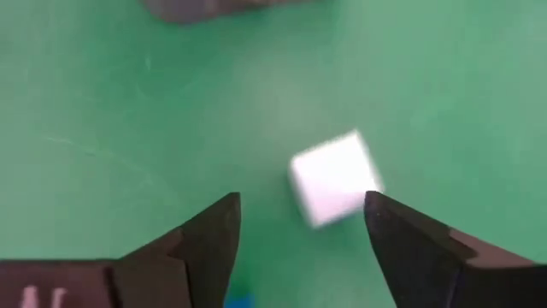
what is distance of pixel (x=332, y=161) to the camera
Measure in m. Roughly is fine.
0.12 meters.

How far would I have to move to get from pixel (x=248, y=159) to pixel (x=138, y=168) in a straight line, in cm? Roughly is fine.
6 centimeters.

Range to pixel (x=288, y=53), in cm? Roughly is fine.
15 centimeters.

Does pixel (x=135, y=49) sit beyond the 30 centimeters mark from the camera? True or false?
False.

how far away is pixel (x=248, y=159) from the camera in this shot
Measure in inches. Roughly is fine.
6 inches.

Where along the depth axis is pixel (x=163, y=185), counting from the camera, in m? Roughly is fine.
0.14 meters.

